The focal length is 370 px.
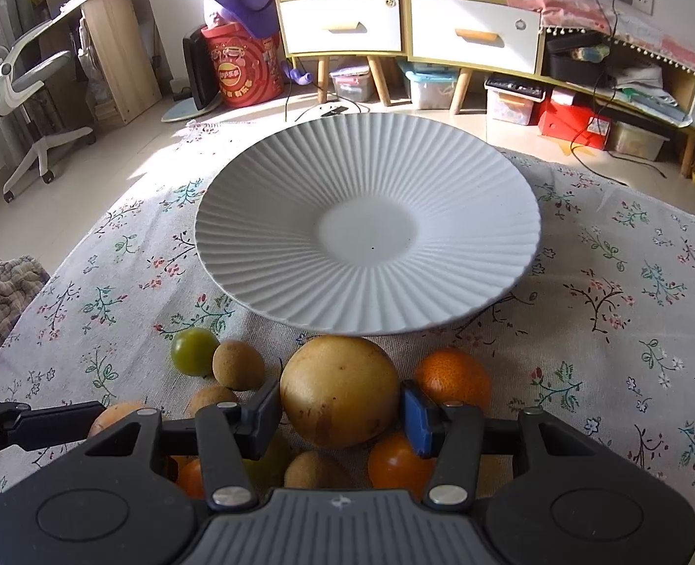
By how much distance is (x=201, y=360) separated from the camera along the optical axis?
17.0cm

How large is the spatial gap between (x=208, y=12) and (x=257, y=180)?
1.249m

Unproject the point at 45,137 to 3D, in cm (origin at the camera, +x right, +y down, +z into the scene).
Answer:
(-140.5, -71.1, 117.4)

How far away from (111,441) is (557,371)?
18.8cm

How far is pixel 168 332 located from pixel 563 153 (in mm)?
1067

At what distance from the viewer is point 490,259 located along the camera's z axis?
7.12 inches

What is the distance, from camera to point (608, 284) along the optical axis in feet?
0.641

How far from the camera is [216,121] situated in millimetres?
1150

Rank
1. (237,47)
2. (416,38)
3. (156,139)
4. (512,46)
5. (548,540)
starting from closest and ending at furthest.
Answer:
(548,540) → (512,46) → (416,38) → (237,47) → (156,139)

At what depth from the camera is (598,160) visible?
84.6 cm

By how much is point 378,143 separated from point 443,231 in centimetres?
9.2

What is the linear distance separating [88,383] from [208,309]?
0.092 metres

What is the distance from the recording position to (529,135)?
0.932m

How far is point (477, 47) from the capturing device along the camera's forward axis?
0.810 metres

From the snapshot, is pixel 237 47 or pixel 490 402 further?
pixel 237 47

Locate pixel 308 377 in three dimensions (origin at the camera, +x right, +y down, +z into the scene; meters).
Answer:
(-0.014, 0.033, 0.125)

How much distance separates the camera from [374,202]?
0.253 m

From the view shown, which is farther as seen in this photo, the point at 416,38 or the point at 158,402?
the point at 416,38

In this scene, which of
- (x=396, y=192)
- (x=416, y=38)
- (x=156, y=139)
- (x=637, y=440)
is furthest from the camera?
(x=156, y=139)

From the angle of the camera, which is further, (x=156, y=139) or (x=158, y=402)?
(x=156, y=139)

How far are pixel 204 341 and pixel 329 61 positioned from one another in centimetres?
111.9

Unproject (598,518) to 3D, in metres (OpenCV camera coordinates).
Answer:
(0.041, 0.037, 0.039)

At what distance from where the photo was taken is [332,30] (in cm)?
88.1
